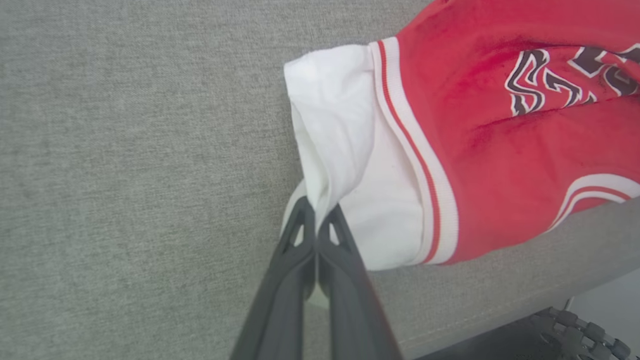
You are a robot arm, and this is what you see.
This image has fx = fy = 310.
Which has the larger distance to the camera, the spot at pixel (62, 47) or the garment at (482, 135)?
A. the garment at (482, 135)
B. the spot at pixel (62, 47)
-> A
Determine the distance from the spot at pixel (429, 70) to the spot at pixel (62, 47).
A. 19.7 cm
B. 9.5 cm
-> A
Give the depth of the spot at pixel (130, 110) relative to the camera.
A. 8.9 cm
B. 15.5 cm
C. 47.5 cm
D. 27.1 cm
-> B
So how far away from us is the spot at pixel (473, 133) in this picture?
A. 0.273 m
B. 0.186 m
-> B
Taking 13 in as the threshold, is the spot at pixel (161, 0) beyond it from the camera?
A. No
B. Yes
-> A
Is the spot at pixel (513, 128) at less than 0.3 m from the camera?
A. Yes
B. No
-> A
